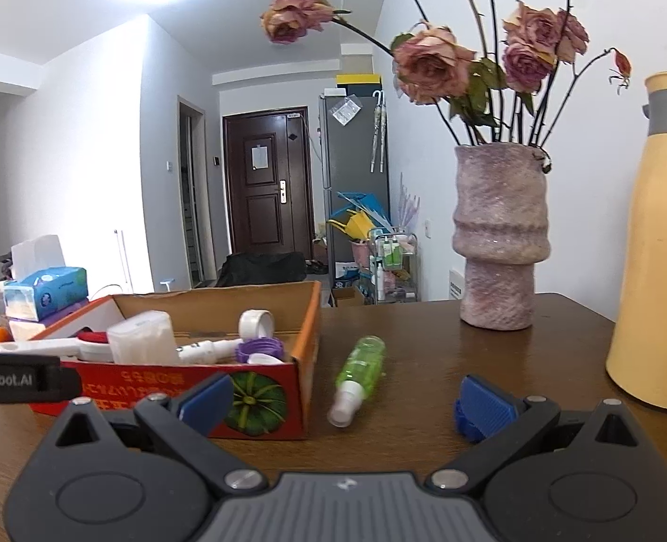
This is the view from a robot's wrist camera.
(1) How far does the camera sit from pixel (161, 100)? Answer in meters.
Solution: 2.608 meters
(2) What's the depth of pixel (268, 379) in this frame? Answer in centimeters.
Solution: 22.7 centimeters
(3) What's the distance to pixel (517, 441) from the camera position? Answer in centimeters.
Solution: 6.2 centimeters
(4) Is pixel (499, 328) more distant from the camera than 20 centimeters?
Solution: yes
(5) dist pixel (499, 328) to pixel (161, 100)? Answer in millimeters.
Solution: 3246 millimeters
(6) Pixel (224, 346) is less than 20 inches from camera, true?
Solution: yes
